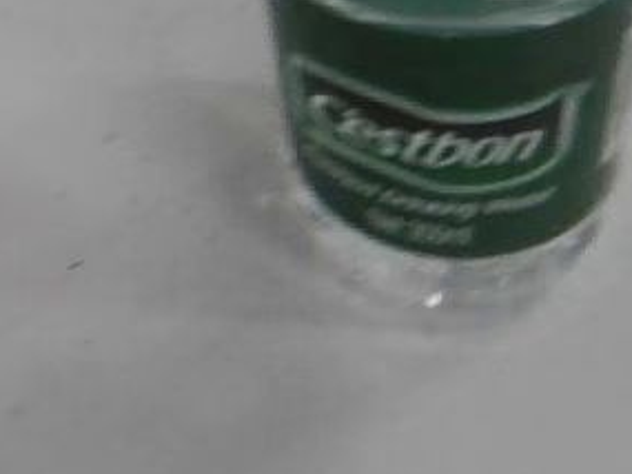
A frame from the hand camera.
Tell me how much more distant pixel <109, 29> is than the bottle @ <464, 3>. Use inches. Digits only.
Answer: 4.1
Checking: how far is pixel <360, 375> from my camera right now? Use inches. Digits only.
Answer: 8.6
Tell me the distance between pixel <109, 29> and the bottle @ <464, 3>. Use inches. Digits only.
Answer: 5.1
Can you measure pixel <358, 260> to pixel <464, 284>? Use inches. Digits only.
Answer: 0.9
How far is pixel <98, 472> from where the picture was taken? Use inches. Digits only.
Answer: 8.3
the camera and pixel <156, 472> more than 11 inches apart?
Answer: Nope.
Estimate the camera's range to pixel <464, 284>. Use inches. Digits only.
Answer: 8.6
